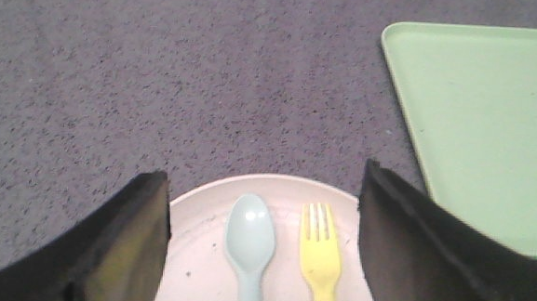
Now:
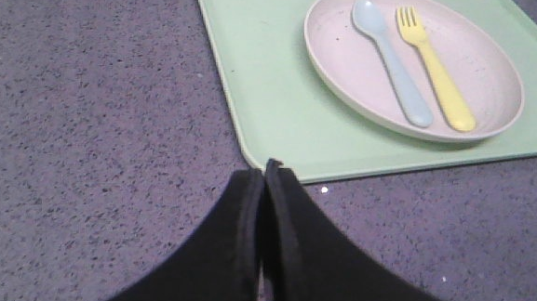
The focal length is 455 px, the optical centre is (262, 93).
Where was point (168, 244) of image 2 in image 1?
hidden
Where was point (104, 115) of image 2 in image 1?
[303, 161]
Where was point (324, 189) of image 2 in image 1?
hidden
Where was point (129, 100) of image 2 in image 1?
[324, 149]
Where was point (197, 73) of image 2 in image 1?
[386, 130]
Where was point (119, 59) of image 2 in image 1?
[315, 110]
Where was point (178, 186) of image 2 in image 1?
hidden
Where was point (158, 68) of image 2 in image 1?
[349, 121]
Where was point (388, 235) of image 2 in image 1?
out of view
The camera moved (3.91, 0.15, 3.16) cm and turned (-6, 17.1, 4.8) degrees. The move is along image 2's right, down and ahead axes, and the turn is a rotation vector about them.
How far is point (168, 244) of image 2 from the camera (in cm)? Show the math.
In image 1: hidden, so can't triangulate
Depth by eye ≈ 26.9 cm
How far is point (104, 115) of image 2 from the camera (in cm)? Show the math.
In image 1: (303, 161)
Lens distortion: small
With the camera's turn undone = (303, 161) rotated by (6, -17.1, -4.8) degrees = (170, 115)
Disparity in x = 170 − 104 = 66 px
Pixels from centre = 170 − 262 = -92 px
Depth = (focal length × move right − pixels from centre × move ahead) ÷ disparity = (455 × 3.91 − (-92) × 3.16) ÷ 66 = (1779.05 − (-290.72)) ÷ 66 = 2069.77 ÷ 66 = 31.4 cm
